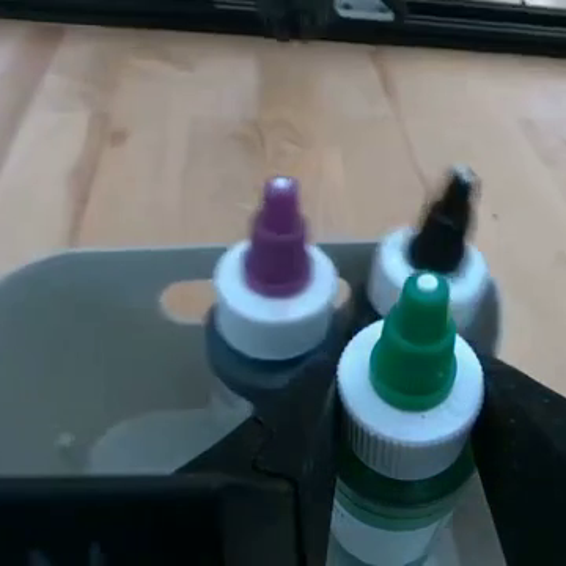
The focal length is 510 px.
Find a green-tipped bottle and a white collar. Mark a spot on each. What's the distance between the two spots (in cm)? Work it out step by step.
Green-tipped bottle: pixel (411, 378), depth ≈ 8.1 cm
White collar: pixel (409, 448), depth ≈ 8.4 cm
Offset in the image plane ≈ 1.2 cm
Depth offset = 8.4 - 8.1 = 0.3 cm
Total distance = sqrt(offset in the image plane^2 + depth offset^2) = sqrt(1.2^2 + 0.3^2) = 1.2 cm
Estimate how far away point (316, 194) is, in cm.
29.4
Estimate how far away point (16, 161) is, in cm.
27.7
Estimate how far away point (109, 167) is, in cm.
28.5
